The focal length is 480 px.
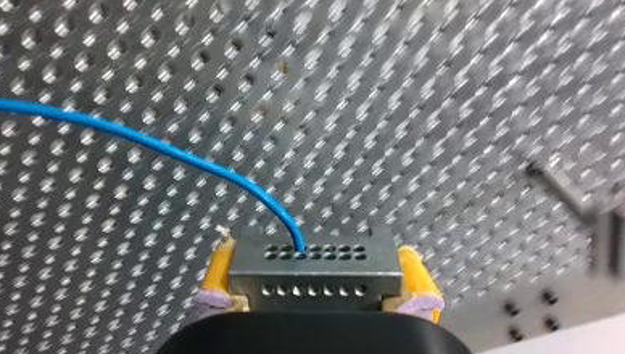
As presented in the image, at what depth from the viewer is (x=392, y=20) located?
270 millimetres

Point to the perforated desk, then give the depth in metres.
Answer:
(450, 79), 0.289 metres

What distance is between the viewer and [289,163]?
30.7cm

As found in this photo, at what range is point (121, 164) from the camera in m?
0.30

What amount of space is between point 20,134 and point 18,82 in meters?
0.03

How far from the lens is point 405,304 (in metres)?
0.14

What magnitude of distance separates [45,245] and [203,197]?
113mm

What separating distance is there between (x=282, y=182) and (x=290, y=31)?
0.312 feet

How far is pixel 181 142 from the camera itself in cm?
29.6

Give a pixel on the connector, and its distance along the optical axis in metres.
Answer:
(313, 264), 0.136 metres

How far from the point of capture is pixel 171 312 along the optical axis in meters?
0.36

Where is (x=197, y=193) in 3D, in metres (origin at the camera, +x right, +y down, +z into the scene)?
(-0.076, 0.011, 0.317)

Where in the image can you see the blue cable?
(128, 134)

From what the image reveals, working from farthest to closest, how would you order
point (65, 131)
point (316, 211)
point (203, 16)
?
point (316, 211)
point (65, 131)
point (203, 16)

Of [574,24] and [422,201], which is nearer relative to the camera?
[574,24]

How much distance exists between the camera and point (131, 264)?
1.105 ft

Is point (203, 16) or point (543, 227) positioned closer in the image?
point (203, 16)

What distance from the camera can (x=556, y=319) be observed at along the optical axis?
0.39 m

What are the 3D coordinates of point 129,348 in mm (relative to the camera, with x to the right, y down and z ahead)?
(-142, 133, 375)

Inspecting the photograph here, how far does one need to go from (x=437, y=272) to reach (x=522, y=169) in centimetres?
9.7
